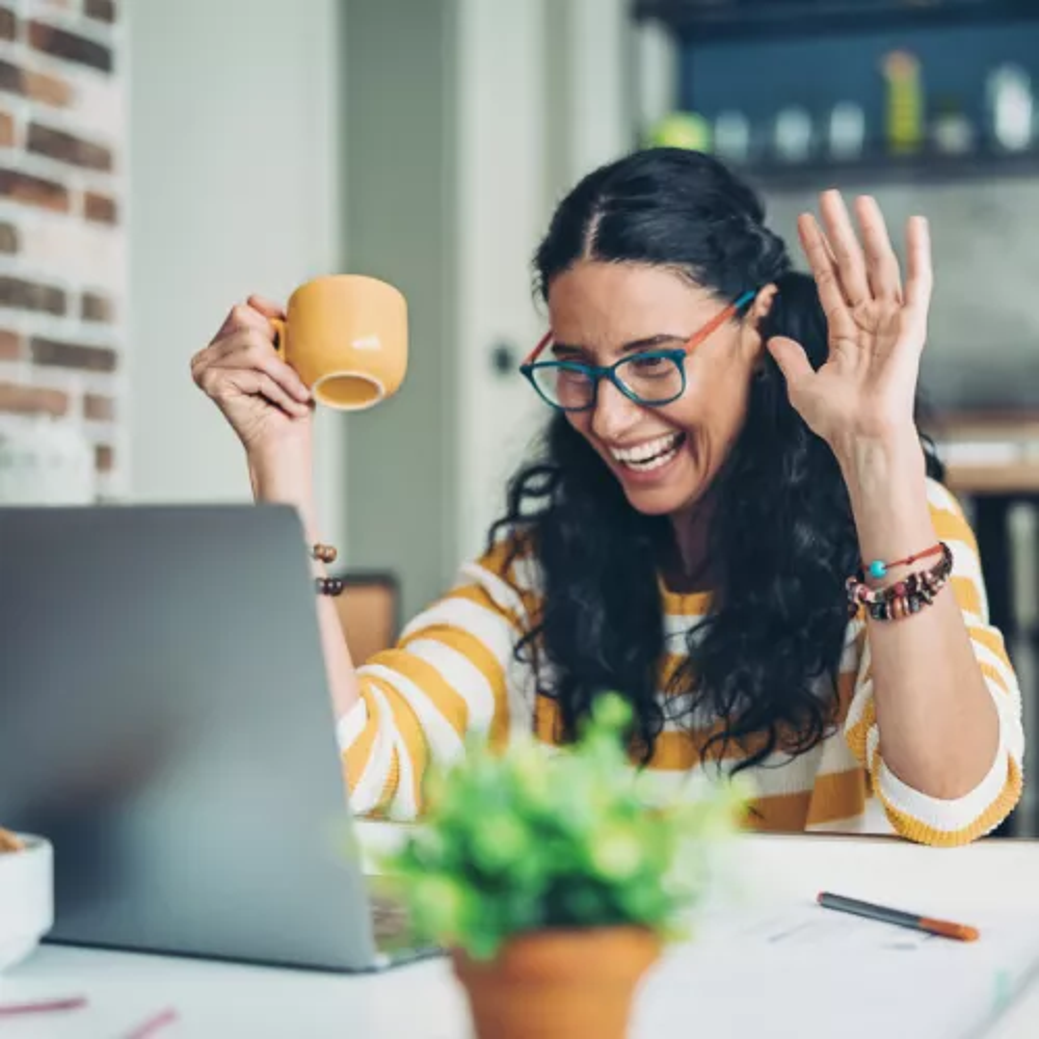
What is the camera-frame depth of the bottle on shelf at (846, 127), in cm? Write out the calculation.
Edge pixels: (846, 100), (844, 161)
Real span across the line of sight ≈ 18.8 cm
Span in pixels = √((846 − 844)² + (161 − 100)²) = 61 px
Focal length ≈ 1760 px
Depth = focal length × real span / span in pixels = 1760 × 18.8 / 61 = 542.4 cm
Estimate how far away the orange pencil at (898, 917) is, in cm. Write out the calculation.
Edge pixels: (816, 898), (978, 937)
Real span across the line of sight ≈ 9.0 cm
Span in pixels = √((978 − 816)² + (937 − 898)²) = 167 px
Depth = focal length × real span / span in pixels = 1760 × 9.0 / 167 = 94.9 cm
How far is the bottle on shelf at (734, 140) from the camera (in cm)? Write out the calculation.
Edge pixels: (731, 110), (731, 162)
Real span across the line of sight ≈ 16.2 cm
Span in pixels = 162 − 110 = 52 px
Depth = focal length × real span / span in pixels = 1760 × 16.2 / 52 = 548.3 cm
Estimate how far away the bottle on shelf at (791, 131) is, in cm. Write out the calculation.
Edge pixels: (793, 106), (793, 163)
Real span across the line of sight ≈ 17.7 cm
Span in pixels = 163 − 106 = 57 px
Depth = focal length × real span / span in pixels = 1760 × 17.7 / 57 = 546.5 cm
